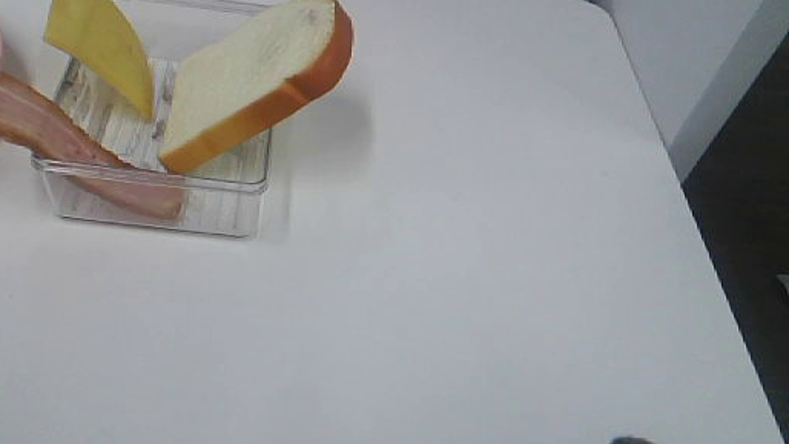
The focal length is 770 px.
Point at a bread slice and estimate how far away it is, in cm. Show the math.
Position in the image: (289, 54)
Edge pixels: (164, 131), (348, 18)
Size in pixels = sqrt((348 - 164)^2 + (131 - 18)^2) = 216 px
Real size: about 13.1 cm
Depth = focal length * real size / size in pixels = 770 * 13.1 / 216 = 46.7 cm
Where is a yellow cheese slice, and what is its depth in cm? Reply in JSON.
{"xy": [88, 26], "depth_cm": 49.1}
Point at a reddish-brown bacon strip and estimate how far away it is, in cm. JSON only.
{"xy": [19, 114], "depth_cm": 41.5}
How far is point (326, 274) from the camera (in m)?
0.45
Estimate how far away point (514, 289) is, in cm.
45.0
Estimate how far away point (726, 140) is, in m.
0.54
